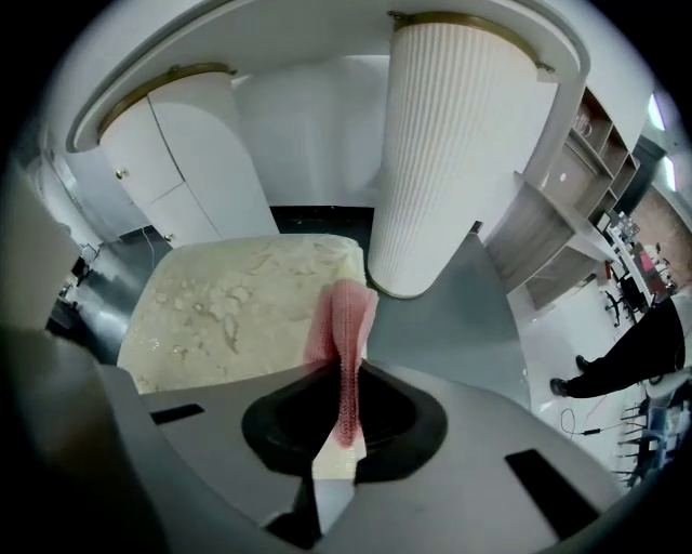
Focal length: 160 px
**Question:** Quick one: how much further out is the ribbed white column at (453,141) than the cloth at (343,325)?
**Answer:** Approximately 92 mm.

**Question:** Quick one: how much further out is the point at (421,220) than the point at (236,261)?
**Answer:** Approximately 180 mm.

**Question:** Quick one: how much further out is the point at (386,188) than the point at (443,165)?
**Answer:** Approximately 133 mm.

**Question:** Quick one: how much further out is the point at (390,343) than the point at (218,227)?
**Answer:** Approximately 128 mm.

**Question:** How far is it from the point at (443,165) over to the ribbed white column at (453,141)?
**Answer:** Approximately 46 mm.

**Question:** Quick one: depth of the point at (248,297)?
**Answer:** Approximately 142 mm.

